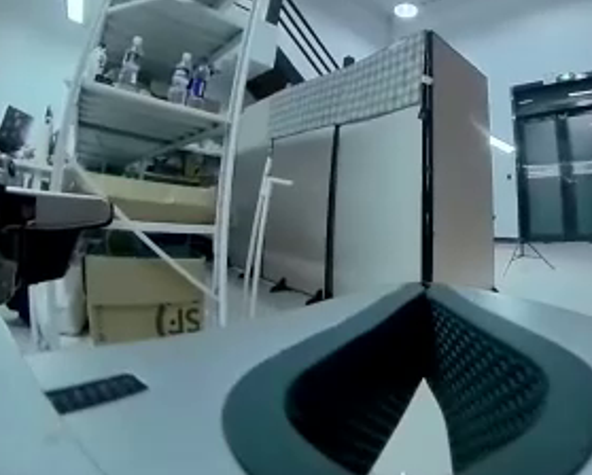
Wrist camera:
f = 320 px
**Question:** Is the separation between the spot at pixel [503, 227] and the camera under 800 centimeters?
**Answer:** yes

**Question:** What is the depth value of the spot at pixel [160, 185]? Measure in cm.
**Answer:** around 120.5 centimeters

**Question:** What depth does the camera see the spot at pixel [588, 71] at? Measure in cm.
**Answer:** around 344.3 centimeters

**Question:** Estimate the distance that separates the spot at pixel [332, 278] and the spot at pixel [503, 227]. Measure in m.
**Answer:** around 4.391 meters

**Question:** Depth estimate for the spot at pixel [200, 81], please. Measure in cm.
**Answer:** around 126.0 centimeters

